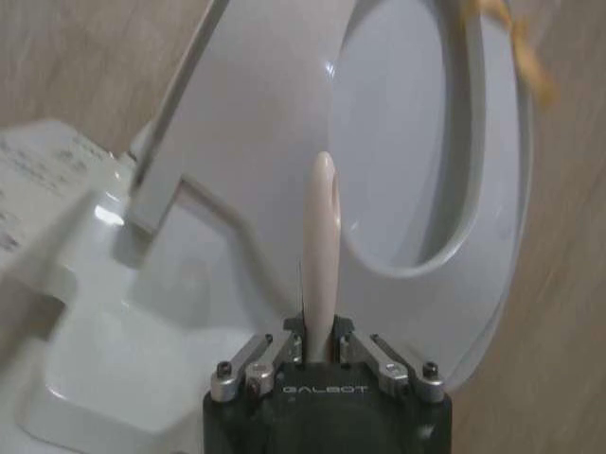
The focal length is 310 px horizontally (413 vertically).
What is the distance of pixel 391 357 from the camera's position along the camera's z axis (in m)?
0.14

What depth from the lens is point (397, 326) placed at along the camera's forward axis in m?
0.35

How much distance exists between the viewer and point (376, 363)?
0.429ft

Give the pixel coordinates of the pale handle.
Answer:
(322, 256)
